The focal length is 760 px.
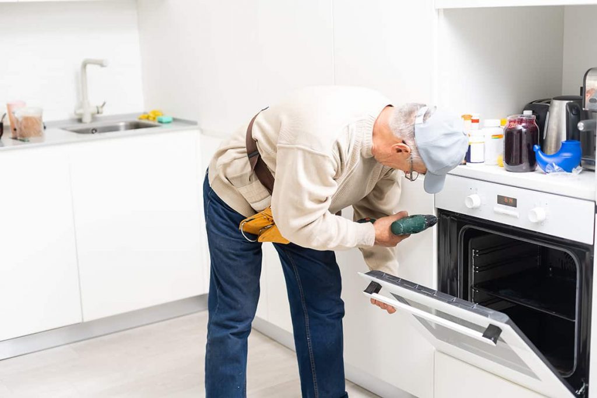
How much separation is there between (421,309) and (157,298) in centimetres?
178

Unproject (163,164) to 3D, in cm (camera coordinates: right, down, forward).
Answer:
(-61, -16, 344)

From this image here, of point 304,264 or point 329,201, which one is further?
point 304,264

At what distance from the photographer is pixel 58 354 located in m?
3.27

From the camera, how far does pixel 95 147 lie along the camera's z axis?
10.6ft

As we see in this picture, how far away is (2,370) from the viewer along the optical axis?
311 cm

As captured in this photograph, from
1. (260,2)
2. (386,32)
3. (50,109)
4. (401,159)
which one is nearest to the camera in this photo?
(401,159)

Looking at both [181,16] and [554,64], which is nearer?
[554,64]

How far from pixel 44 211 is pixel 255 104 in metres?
0.98

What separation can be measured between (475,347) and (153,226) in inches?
70.4

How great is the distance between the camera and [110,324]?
3.48 m

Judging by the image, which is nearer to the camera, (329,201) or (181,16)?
(329,201)

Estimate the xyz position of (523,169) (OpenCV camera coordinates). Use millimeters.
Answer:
(620, -82, 2094)

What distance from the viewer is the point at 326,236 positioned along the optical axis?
2045 mm

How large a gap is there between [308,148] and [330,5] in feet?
2.71

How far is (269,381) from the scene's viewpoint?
295cm

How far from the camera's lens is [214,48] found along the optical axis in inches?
129

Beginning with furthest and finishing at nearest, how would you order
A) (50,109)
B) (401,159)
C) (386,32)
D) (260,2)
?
(50,109) → (260,2) → (386,32) → (401,159)

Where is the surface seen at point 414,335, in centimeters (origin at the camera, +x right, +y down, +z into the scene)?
(38, 45, 249)

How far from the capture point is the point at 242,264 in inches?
93.1

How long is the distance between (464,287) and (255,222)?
2.20ft

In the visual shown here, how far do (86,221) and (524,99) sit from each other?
6.15ft

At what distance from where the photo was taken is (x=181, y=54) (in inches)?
139
